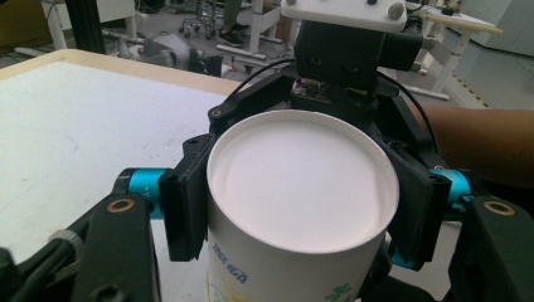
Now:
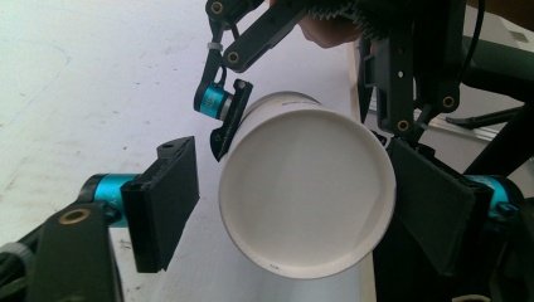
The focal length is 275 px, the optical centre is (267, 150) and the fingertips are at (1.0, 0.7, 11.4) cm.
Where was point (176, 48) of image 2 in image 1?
[178, 140]
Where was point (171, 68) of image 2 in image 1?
[171, 159]
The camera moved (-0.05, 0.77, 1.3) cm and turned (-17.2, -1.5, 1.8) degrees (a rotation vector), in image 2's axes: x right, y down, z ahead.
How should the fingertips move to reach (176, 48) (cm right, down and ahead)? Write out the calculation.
Match in image 1: (178, 140)
Lens distortion: small
Corrected for the turn = (178, 140) rotated by (17.2, 1.5, -1.8) degrees = (180, 57)
Shift in y = 57 - 48 = 9 px, too small to triangulate
Depth: about 32.1 cm
Right of the camera: about -10.6 cm
Down from the camera: about -12.1 cm
Offset = (right, down, depth) - fingertips = (-10.6, -12.1, 32.1) - (1.0, 0.7, 11.4) = (-11.6, -12.8, 20.7) cm
Between the fingers? no
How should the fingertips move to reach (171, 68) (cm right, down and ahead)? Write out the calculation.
Match in image 1: (171, 159)
Lens distortion: small
Corrected for the turn = (171, 159) rotated by (17.2, 1.5, -1.8) degrees = (175, 78)
Shift in y = 78 - 68 = 10 px
Pixels from centre = 78 - 150 = -72 px
Depth = (focal length * move down - pixels from centre * move ahead) / shift = (275 * 0.77 - (-72) * 1.3) / 10 = (211.75 - (-93.6)) / 10 = 305.35 / 10 = 30.5 cm
Right of the camera = (x - centre x) * depth / focal length = (171 - 267) * 30.5 / 275 = -10.6 cm
Down from the camera = (y - centre y) * depth / focal length = (68 - 150) * 30.5 / 275 = -9.1 cm
Offset = (right, down, depth) - fingertips = (-10.6, -9.1, 30.5) - (1.0, 0.7, 11.4) = (-11.6, -9.8, 19.1) cm
Between the fingers? no
